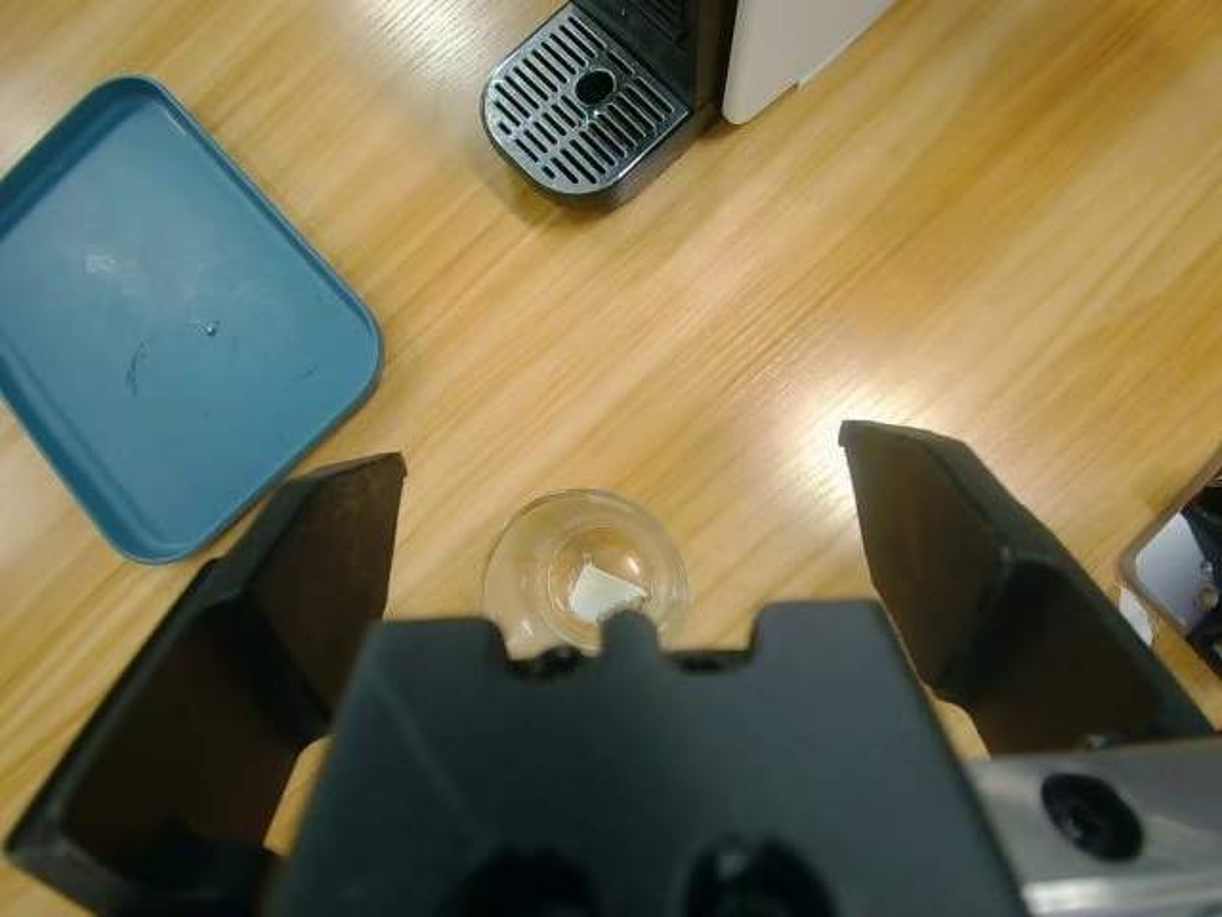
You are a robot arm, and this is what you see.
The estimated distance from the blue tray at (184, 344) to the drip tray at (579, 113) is nine inches.
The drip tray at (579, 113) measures three inches across.
